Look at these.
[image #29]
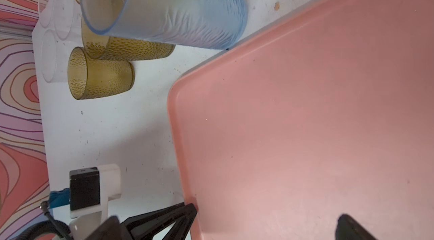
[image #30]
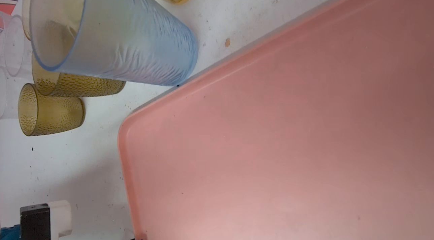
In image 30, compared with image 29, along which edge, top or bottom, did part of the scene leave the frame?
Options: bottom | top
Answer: bottom
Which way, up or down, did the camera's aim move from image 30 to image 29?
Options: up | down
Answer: down
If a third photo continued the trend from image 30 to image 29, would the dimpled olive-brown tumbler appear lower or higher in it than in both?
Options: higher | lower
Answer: higher
